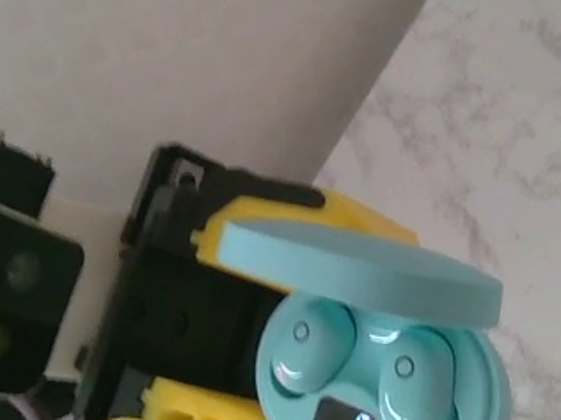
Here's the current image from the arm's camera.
1. Relative to the camera, is the spot at <540, 419> farther off than the spot at <130, 245>? Answer yes or no.
Yes.
2. Quick one: depth of the spot at <192, 381>? Answer in a sentence.
The depth of the spot at <192, 381> is 203 mm.
3. Could you estimate how far the spot at <517, 261> is from the camera? Answer in a sentence.
From the viewpoint of this photo, the spot at <517, 261> is 538 mm away.
4. What is the Euclidean distance between the spot at <386, 252> and the spot at <517, 261>? Answer in a sentence.
The distance separating the spot at <386, 252> and the spot at <517, 261> is roughly 442 mm.
5. Using depth, how far is the spot at <192, 381> from the spot at <91, 190>? Answer in a sentence.
Measured point to point, the spot at <192, 381> and the spot at <91, 190> are 573 mm apart.
6. Estimate, in the real 3D scene, the distance from the spot at <130, 245> to the spot at <455, 130>. Answer in a sentence.
The Euclidean distance from the spot at <130, 245> to the spot at <455, 130> measures 475 mm.
